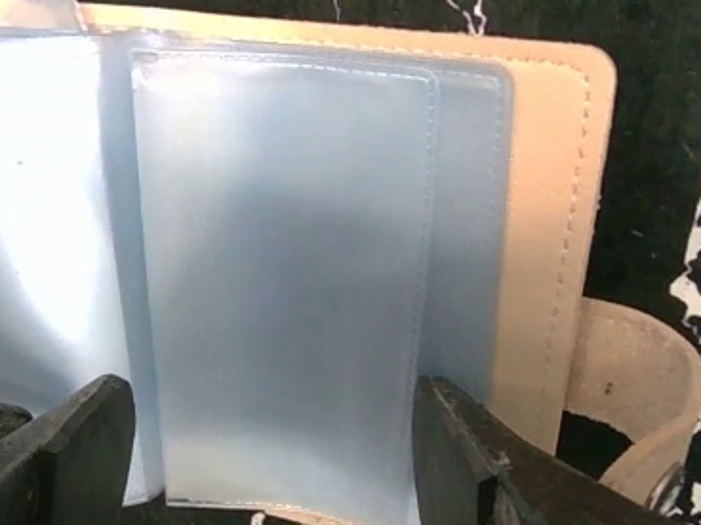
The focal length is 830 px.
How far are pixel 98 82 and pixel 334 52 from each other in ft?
0.137

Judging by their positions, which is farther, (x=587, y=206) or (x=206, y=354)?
(x=206, y=354)

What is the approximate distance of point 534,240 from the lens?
0.434 feet

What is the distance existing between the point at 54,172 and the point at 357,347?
0.063 metres

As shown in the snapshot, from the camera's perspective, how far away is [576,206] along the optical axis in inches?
5.03

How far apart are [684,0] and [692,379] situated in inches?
2.28

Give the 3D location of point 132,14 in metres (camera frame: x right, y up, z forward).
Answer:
(-0.040, 0.045, 0.149)

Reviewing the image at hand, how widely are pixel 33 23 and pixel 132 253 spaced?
0.148ft

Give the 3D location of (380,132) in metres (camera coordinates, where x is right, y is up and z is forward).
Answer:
(0.004, 0.021, 0.133)

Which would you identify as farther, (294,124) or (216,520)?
(216,520)

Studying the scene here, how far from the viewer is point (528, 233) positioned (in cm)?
13.2

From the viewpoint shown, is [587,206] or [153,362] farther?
[153,362]

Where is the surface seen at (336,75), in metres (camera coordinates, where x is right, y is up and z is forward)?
(-0.003, 0.030, 0.133)

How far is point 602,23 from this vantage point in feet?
0.406

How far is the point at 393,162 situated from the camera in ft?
0.440

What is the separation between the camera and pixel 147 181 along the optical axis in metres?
0.148

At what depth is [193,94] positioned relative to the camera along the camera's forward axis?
14.1 cm

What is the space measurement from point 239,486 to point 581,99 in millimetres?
102

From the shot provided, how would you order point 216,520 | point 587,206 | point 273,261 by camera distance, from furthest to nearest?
point 216,520, point 273,261, point 587,206

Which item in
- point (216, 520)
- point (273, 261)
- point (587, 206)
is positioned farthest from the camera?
point (216, 520)

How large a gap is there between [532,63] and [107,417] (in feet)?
0.279

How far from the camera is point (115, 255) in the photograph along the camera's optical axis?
152mm

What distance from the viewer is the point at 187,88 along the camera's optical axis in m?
0.141
